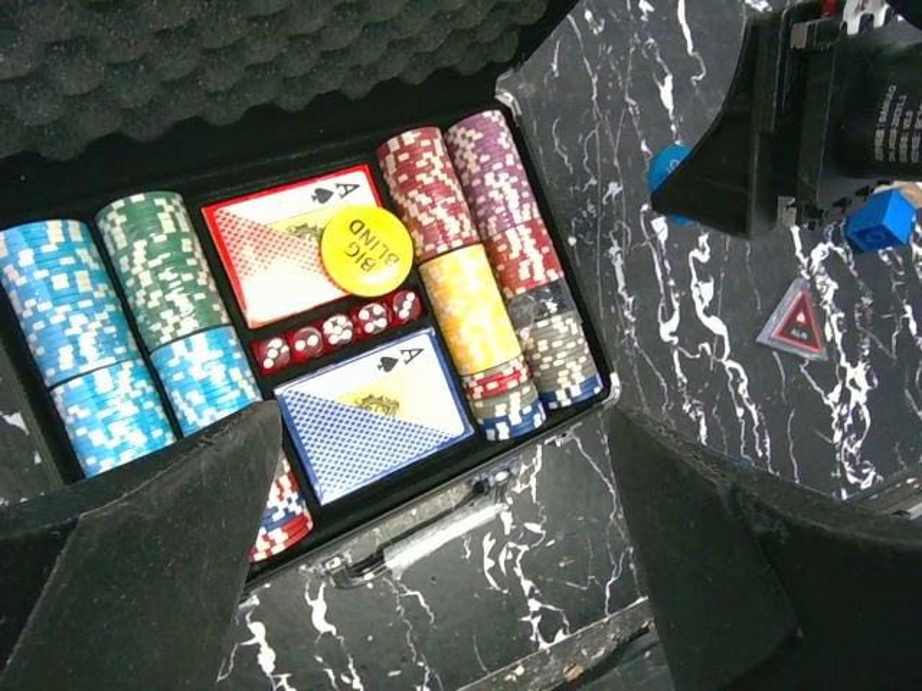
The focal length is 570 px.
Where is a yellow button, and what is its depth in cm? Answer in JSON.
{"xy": [368, 246], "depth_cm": 30.4}
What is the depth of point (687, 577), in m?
0.101
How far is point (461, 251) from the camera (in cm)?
31.0
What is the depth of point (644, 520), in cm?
12.2
